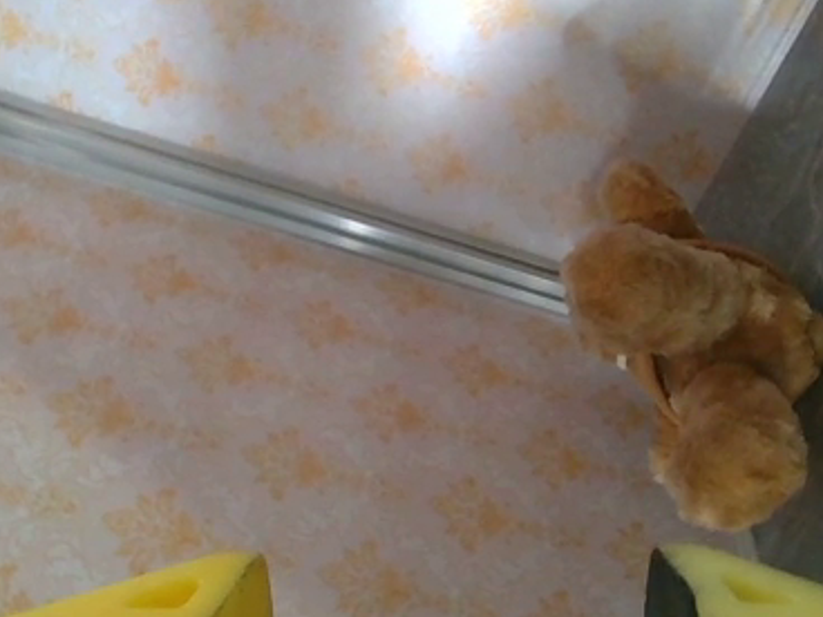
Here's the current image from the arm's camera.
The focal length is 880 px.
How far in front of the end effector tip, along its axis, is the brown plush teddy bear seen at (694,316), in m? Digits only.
0.310

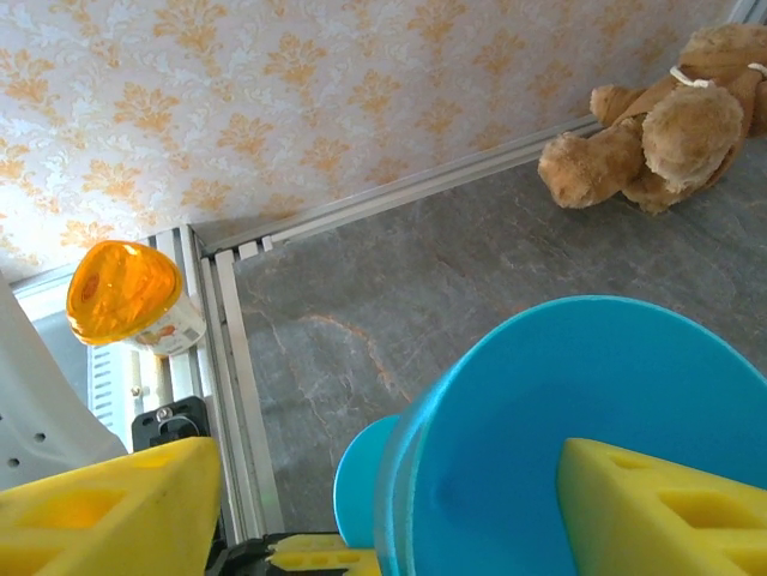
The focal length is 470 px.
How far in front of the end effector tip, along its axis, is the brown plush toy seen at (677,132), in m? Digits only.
0.290

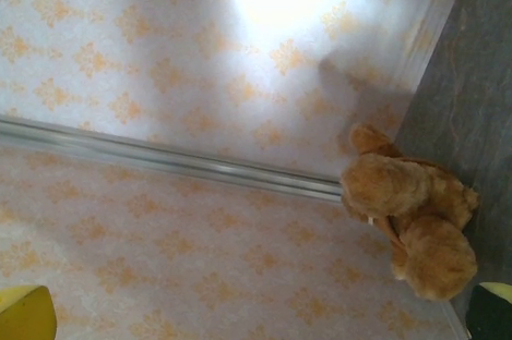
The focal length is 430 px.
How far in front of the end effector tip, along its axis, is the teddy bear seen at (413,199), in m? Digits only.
0.305

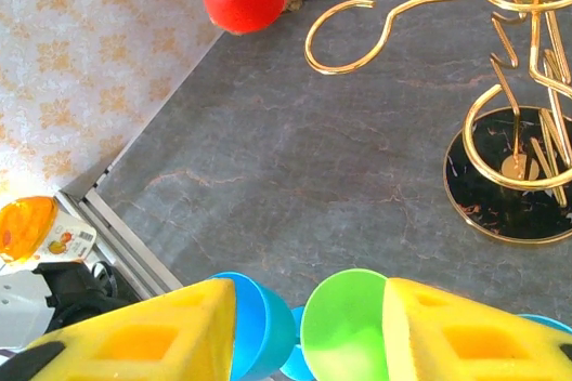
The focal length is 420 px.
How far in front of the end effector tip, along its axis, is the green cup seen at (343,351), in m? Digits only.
0.162

